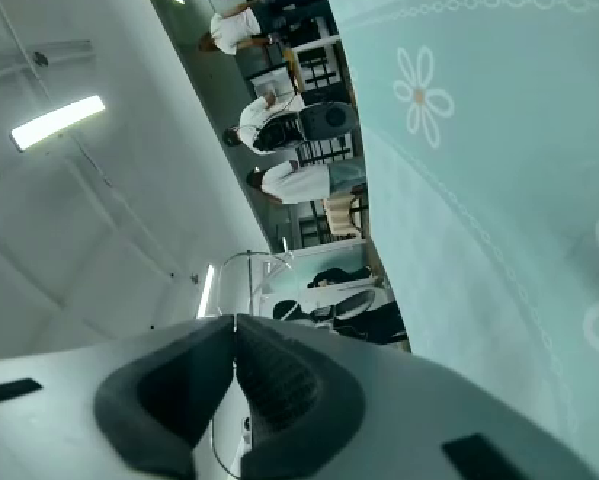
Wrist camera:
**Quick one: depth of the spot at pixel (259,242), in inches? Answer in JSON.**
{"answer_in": 192.3}

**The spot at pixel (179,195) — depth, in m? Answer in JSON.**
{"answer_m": 3.762}

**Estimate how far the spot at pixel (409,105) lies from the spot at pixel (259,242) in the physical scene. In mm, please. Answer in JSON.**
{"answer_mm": 4706}

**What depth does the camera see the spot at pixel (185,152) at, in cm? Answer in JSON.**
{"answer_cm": 319.0}

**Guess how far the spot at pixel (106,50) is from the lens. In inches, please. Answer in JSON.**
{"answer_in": 67.2}

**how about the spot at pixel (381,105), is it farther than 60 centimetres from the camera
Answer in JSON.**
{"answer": false}

